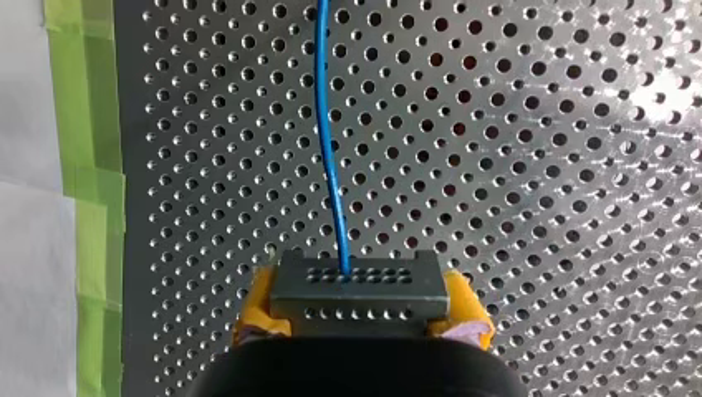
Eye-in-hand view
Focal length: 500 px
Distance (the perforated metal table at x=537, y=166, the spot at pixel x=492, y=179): 28 millimeters
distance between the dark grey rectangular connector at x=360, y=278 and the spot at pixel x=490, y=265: 236 millimeters
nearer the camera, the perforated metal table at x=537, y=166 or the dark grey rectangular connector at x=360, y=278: the dark grey rectangular connector
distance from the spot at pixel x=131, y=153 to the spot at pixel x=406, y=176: 197 millimeters
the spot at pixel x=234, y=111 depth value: 336 millimeters
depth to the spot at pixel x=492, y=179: 319 millimeters
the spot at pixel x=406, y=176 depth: 328 millimeters
